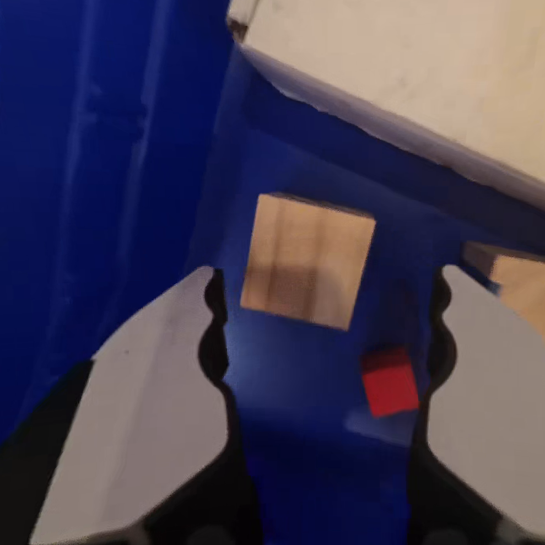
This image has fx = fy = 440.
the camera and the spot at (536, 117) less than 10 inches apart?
yes
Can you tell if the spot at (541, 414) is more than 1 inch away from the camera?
yes
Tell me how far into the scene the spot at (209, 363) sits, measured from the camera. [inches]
3.8 inches
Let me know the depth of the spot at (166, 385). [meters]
0.086 meters
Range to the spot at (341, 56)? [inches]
4.7 inches
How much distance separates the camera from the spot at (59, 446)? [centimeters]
7.6 centimeters
